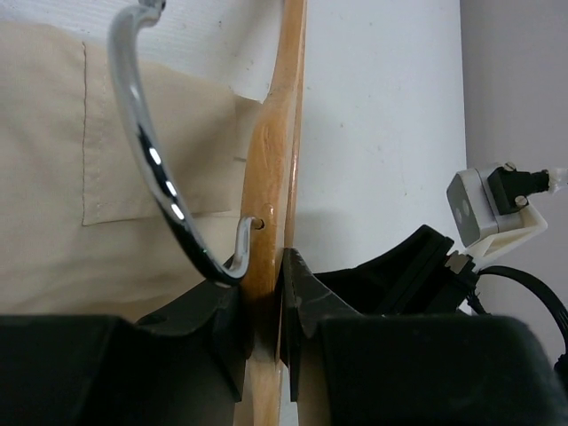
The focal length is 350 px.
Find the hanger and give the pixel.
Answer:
(271, 150)

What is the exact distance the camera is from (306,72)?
0.873ft

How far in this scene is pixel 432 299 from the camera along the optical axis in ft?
0.556

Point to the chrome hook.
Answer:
[146,150]

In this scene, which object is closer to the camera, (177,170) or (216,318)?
(216,318)

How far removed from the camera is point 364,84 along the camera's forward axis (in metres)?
0.317

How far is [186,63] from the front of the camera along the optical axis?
201 mm

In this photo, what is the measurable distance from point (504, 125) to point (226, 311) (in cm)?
57.0

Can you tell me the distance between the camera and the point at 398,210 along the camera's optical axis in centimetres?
35.7

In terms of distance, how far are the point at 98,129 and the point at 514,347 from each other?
0.516 feet

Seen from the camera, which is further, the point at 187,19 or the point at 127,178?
the point at 187,19

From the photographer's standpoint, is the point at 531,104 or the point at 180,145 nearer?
the point at 180,145

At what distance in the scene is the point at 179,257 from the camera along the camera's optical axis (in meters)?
0.177

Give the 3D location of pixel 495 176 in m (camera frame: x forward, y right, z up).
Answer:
(0.181, 0.114, 0.020)

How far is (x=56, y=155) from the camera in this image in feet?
0.444

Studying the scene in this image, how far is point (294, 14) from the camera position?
0.147 metres

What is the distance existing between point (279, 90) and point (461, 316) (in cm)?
11.2

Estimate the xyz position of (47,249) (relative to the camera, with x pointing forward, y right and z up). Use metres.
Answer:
(0.137, -0.095, -0.015)

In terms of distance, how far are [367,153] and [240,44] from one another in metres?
0.152
